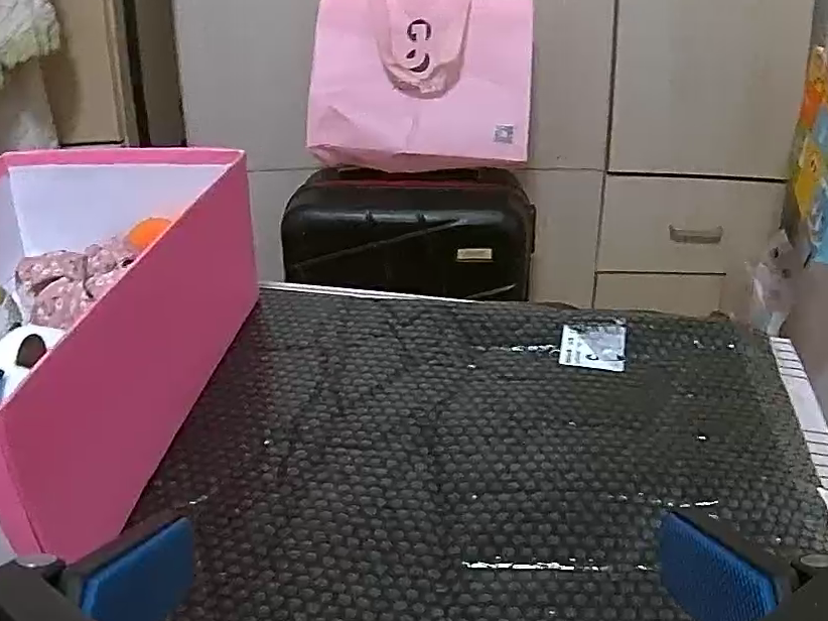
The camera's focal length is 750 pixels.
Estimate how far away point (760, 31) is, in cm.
106.9
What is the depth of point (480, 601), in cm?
30.5
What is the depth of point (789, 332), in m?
1.24
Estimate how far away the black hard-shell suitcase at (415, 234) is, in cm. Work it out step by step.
True size ≈ 35.5 cm
Opposite edges: (281, 234), (533, 234)
Size in the image = 533 - 281 = 252 px
Depth = focal length * true size / size in the image = 750 * 35.5 / 252 = 105.7 cm
